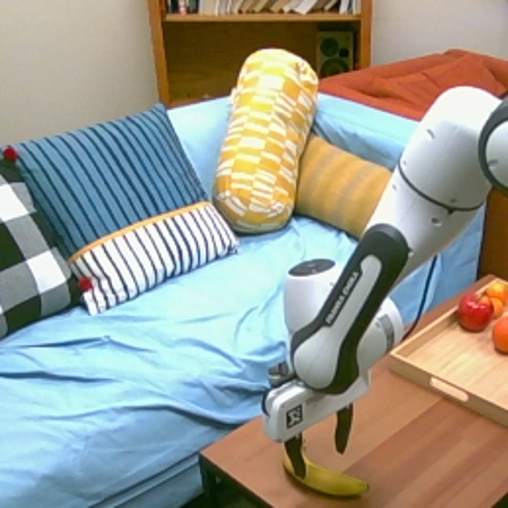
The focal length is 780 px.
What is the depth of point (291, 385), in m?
1.142
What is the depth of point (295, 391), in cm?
113.6
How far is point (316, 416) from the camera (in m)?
1.186
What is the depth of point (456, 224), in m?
0.905
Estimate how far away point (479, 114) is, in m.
0.824
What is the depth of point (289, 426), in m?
1.149
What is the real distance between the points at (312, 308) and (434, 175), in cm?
29.0
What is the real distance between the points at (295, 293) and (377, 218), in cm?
20.7
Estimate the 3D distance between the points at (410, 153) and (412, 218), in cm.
7.3
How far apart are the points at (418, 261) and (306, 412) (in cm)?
34.9
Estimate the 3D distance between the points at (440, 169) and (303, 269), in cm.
28.8
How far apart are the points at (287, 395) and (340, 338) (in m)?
0.196
